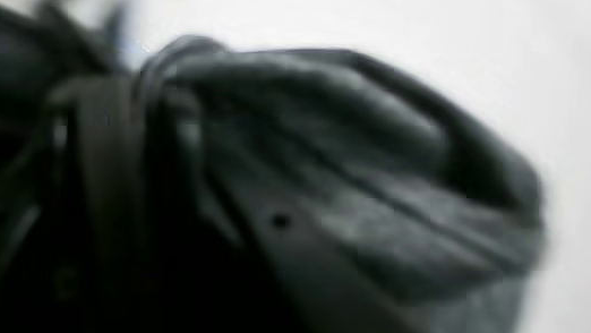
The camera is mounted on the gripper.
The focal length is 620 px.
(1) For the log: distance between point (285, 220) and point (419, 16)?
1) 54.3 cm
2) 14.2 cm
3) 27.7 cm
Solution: 3) 27.7 cm
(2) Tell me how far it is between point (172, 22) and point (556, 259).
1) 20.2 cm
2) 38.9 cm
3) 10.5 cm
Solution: 1) 20.2 cm
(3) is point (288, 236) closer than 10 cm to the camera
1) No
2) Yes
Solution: 2) Yes
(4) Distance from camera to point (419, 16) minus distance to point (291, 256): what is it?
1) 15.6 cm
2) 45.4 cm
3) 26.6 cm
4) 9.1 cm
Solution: 3) 26.6 cm
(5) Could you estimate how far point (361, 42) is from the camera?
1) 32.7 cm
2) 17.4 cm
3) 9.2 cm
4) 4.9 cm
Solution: 1) 32.7 cm
